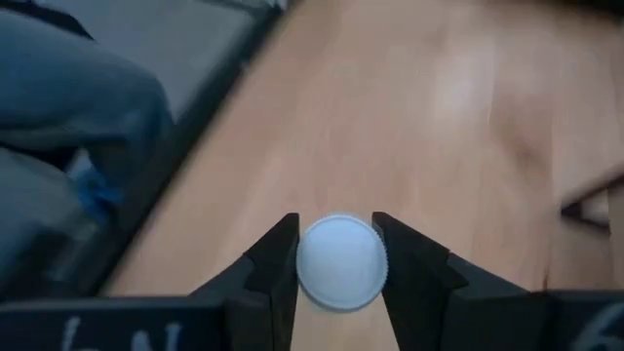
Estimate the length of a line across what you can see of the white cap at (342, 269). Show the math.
True span ≈ 2.6 cm
Edge pixels: (342, 214), (342, 311)
Apparent span = 311 - 214 = 97 px
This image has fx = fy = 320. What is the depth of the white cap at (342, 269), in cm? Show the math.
Depth = focal length · true span / apparent span = 320 · 2.6 / 97 = 8.6 cm
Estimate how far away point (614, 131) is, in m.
0.233
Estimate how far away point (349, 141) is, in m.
0.225
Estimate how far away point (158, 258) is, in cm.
18.6
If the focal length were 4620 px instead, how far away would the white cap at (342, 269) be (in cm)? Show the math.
Depth = focal length · true span / apparent span = 4620 · 2.6 / 97 = 123.8 cm
